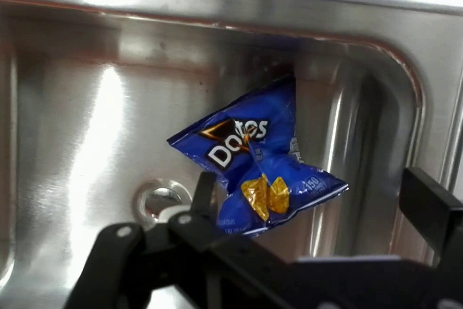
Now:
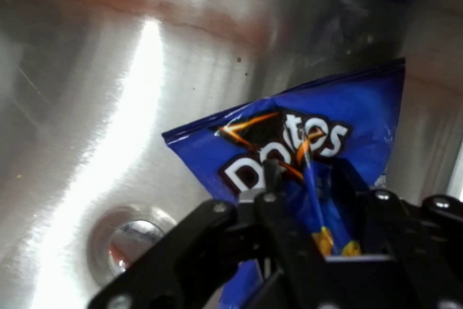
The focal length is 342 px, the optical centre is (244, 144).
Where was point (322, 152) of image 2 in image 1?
[256, 136]
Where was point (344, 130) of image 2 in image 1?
[266, 122]
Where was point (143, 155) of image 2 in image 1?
[155, 150]
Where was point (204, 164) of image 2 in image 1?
[196, 153]
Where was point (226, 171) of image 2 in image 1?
[209, 154]
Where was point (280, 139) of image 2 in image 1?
[234, 133]
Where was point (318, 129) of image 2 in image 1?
[252, 126]
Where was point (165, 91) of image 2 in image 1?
[160, 110]
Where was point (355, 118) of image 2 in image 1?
[270, 114]
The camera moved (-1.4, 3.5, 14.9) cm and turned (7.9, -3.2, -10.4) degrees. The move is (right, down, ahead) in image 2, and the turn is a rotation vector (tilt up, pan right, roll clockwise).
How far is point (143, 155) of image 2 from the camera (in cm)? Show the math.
In image 1: (155, 150)
Lens distortion: small
Corrected for the turn = (155, 150) rotated by (-7.9, 3.2, 10.4) degrees = (170, 182)
Disparity in x = 170 - 143 = 27 px
Pixels from centre = 170 - 244 = -74 px
Depth = (focal length * move right - pixels from centre * move ahead) / disparity = (342 * (-1.4) - (-74) * 14.9) / 27 = (-478.8 - (-1102.6)) / 27 = 623.8 / 27 = 23.1 cm
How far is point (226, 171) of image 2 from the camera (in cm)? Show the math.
In image 1: (209, 154)
Lens distortion: small
Corrected for the turn = (209, 154) rotated by (-7.9, 3.2, 10.4) degrees = (222, 196)
Disparity in y = 196 - 171 = 25 px
Pixels from centre = 196 - 144 = 52 px
Depth = (focal length * move down - pixels from centre * move ahead) / disparity = (342 * 3.5 - 52 * 14.9) / 25 = (1197 - 774.8) / 25 = 422.2 / 25 = 16.9 cm
